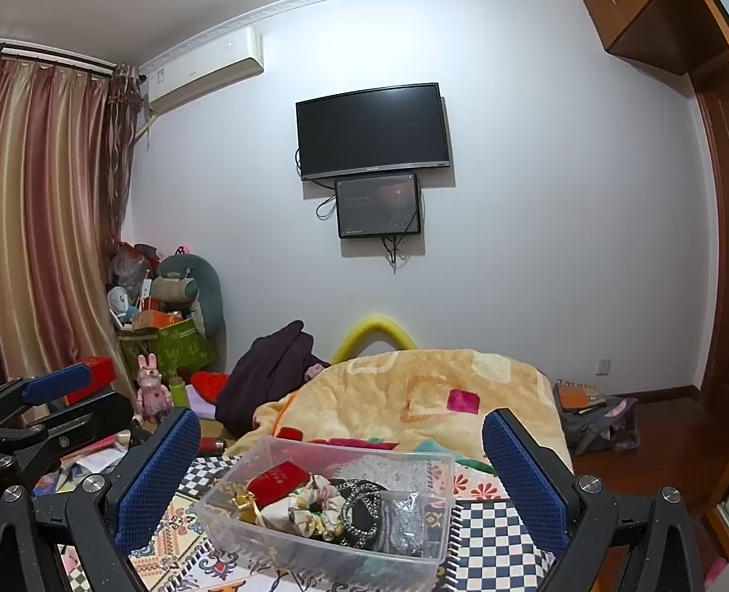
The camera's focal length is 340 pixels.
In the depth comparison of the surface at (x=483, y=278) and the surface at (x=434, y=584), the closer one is the surface at (x=434, y=584).
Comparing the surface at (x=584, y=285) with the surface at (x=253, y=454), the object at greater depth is the surface at (x=584, y=285).
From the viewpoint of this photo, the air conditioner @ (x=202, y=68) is 1.53 m away.
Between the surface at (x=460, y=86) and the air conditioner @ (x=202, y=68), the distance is 1.48 m.
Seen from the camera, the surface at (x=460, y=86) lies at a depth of 1.43 m.
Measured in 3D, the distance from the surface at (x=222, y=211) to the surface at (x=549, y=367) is 2.02 m.
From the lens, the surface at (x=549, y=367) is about 1.59 m away.
